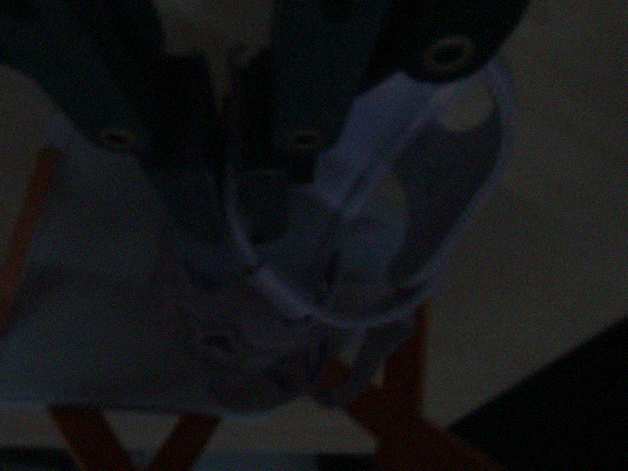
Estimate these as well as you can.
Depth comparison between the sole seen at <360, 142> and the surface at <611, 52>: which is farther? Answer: Probably the surface at <611, 52>.
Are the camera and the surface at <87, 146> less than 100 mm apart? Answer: no
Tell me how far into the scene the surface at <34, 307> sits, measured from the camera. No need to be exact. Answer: Depth: 227 mm.
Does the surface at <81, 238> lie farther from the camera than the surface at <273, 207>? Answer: yes
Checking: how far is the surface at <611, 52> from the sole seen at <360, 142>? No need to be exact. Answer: 156 mm
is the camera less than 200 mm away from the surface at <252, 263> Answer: yes
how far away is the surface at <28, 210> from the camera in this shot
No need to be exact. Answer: The camera is 157 mm from the surface at <28, 210>.
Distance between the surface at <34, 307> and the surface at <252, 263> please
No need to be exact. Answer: 193 mm
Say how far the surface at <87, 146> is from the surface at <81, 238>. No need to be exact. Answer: Close to 55 mm.
